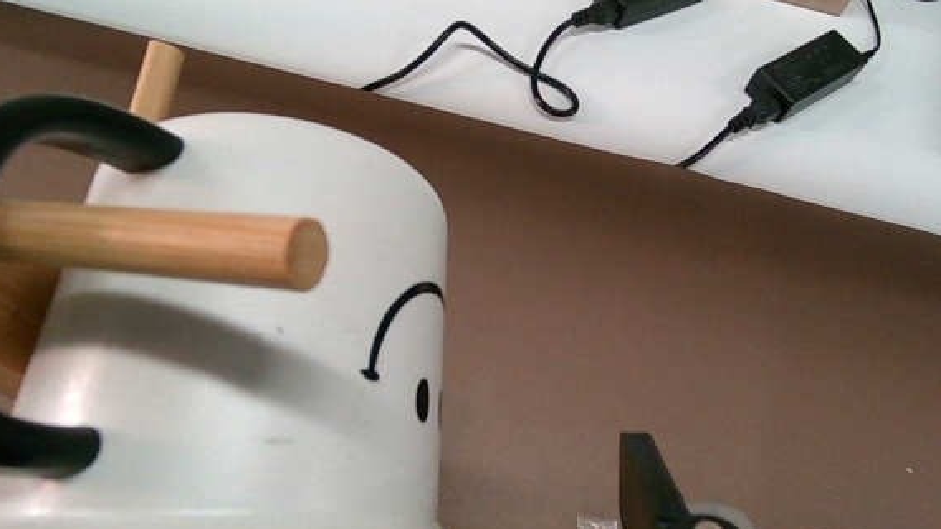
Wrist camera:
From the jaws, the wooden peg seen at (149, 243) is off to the left as seen in the photo.
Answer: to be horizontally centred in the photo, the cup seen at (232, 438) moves right.
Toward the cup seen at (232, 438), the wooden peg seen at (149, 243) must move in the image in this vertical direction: down.
